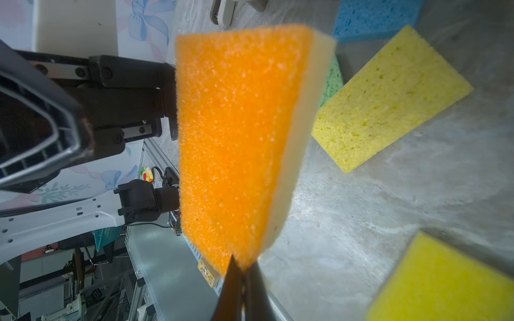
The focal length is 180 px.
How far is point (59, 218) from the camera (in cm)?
32.5
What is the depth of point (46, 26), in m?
0.115
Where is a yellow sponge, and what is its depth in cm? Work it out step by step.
Pixel: (407, 84)
Opposite edges: (357, 74), (409, 130)
Size in pixels = √((409 - 357)² + (130 - 74)²) = 76 px
True size ≈ 7.3 cm
Depth = focal length × true size / size in pixels = 180 × 7.3 / 76 = 17.3 cm
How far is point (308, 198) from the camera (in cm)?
26.3
